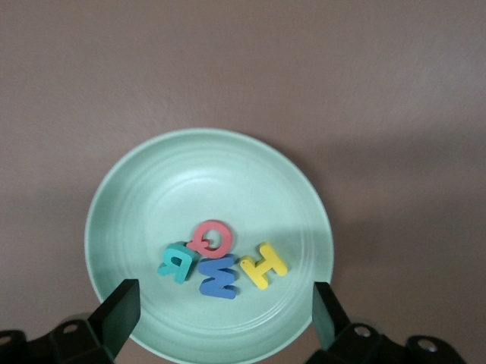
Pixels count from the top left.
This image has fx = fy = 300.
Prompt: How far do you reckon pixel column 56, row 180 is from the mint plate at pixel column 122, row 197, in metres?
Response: Just about 0.068 metres.

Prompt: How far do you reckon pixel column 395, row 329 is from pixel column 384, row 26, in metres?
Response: Just about 0.253 metres.

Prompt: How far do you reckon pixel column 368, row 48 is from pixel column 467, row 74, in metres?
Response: Just about 0.077 metres.

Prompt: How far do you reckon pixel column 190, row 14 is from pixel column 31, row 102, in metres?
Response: Just about 0.157 metres.

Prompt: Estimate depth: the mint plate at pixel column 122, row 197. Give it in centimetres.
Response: The mint plate at pixel column 122, row 197 sits about 24.8 centimetres away.

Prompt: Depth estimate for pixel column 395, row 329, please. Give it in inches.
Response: I'd say 10.1 inches.

